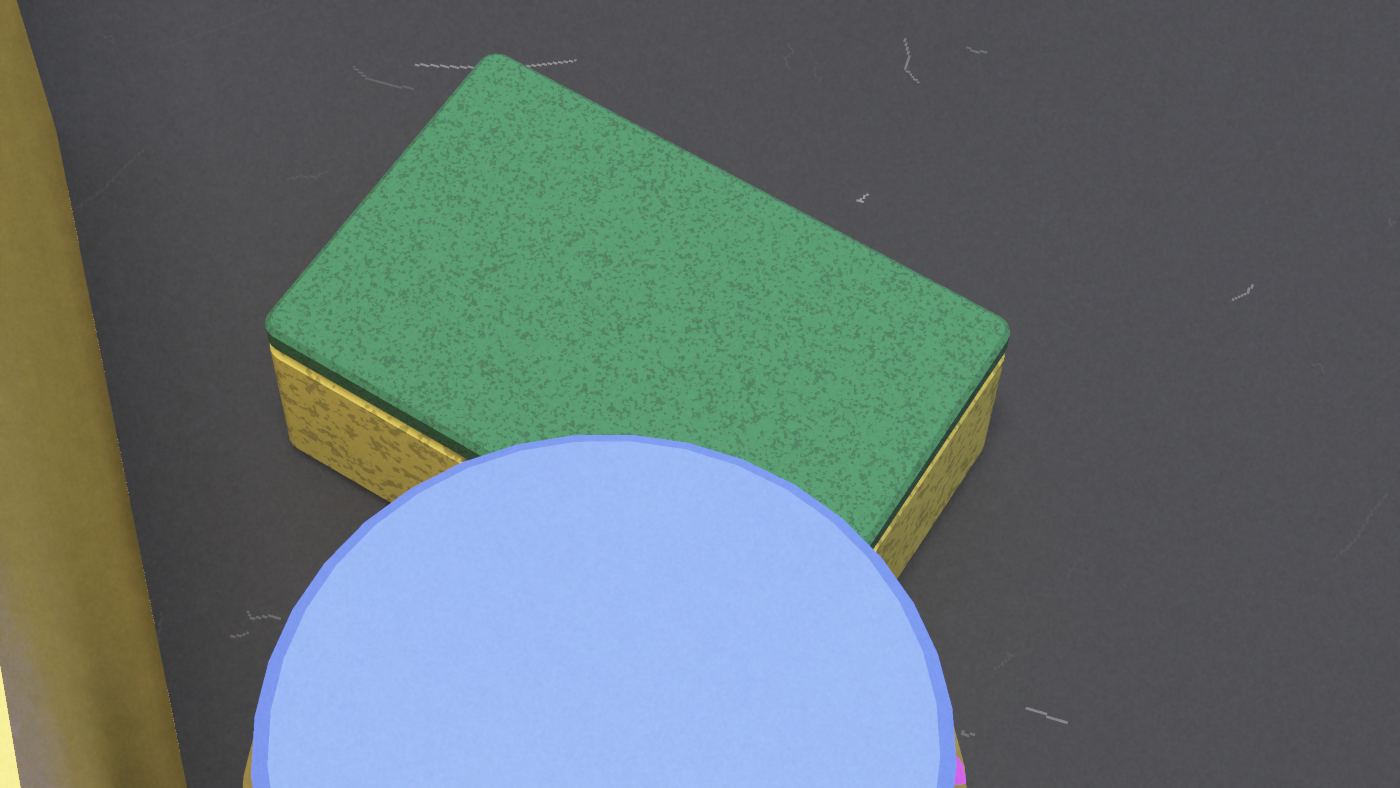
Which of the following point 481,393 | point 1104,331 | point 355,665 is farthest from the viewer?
point 1104,331

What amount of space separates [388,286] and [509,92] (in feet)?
0.145

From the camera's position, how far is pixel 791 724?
0.305m

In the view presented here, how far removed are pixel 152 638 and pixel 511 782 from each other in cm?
17.0

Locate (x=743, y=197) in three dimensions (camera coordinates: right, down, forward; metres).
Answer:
(0.007, -0.033, 0.469)

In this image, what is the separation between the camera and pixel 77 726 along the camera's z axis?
0.932 feet

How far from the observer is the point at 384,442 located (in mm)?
462

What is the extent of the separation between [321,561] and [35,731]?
0.771 ft

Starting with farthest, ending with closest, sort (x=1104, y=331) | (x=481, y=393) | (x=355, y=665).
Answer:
(x=1104, y=331)
(x=481, y=393)
(x=355, y=665)

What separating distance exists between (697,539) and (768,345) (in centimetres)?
14.1

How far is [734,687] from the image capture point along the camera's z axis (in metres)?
0.307

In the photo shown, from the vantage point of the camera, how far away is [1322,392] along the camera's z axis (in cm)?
50.0

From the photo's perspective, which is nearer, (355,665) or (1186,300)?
(355,665)

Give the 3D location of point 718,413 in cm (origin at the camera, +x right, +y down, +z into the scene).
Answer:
(0.3, 0.3, 44.8)

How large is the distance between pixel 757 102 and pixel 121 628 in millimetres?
192

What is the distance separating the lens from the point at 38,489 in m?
0.303

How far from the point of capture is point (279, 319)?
17.89 inches

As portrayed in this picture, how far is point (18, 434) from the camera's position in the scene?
11.55 inches

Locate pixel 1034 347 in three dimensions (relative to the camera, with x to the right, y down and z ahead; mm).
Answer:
(61, -8, 503)

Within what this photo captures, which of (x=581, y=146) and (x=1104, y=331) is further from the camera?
(x=1104, y=331)

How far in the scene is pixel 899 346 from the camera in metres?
0.455

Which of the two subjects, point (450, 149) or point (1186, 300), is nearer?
point (450, 149)

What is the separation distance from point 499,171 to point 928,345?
79 mm
